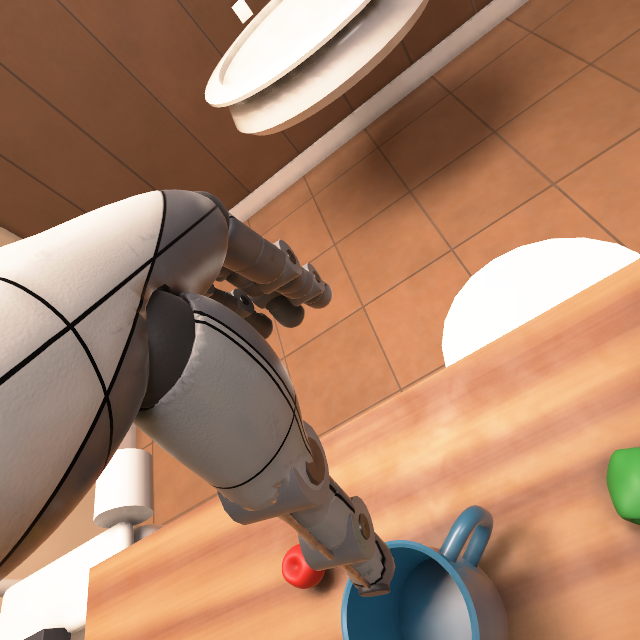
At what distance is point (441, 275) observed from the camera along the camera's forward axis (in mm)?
1413

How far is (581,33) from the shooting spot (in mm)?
1550

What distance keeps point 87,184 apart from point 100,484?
150.9cm

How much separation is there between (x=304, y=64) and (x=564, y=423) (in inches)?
39.32

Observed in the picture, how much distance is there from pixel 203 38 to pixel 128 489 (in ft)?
5.110

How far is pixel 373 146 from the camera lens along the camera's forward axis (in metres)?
1.904

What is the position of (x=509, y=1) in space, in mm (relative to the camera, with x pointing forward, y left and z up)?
(1765, -762, 1280)

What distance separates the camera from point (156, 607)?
0.448 meters

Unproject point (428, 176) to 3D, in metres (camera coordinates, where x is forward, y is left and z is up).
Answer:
(1.643, -0.406, 0.537)

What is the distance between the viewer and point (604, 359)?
0.329m

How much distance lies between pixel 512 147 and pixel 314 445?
1.641 m

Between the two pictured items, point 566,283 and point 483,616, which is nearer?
point 483,616

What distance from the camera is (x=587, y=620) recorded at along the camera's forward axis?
0.270 m

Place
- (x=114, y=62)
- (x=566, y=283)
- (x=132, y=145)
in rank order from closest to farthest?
(x=566, y=283)
(x=114, y=62)
(x=132, y=145)

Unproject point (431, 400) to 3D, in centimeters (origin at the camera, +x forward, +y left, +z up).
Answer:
(38.8, -9.8, -7.1)

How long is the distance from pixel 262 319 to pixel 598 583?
0.266 meters

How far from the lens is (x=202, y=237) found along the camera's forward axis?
109mm

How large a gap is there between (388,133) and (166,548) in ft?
5.966

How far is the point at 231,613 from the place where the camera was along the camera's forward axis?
0.400 m

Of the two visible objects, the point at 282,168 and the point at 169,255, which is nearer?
the point at 169,255

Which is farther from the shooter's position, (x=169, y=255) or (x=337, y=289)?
(x=337, y=289)

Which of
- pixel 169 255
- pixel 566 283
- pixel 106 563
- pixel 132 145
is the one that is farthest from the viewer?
pixel 132 145

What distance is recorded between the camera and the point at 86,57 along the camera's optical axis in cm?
154.8
